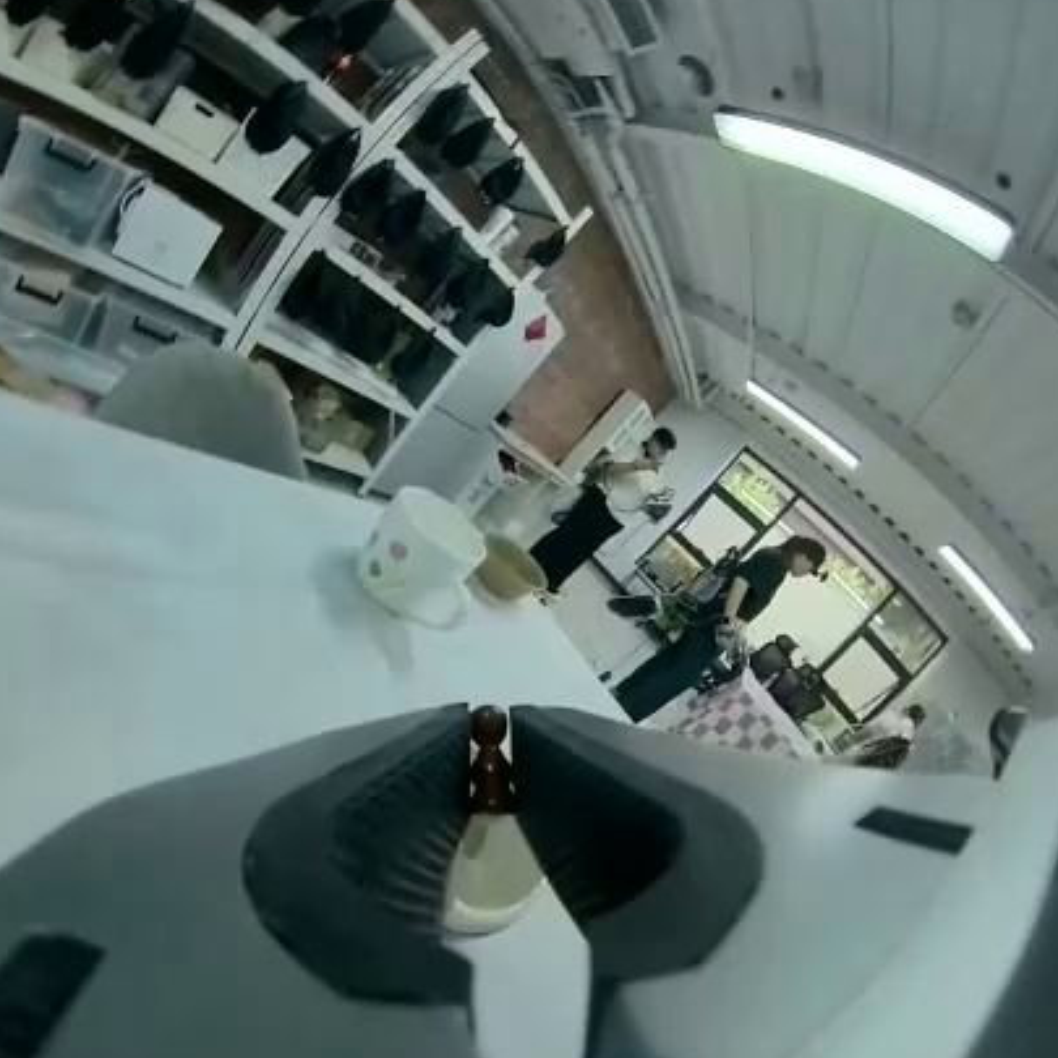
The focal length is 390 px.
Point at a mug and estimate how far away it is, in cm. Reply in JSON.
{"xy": [419, 557], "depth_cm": 34.4}
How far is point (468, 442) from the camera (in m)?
2.857
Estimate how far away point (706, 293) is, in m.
3.393
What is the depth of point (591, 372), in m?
4.204
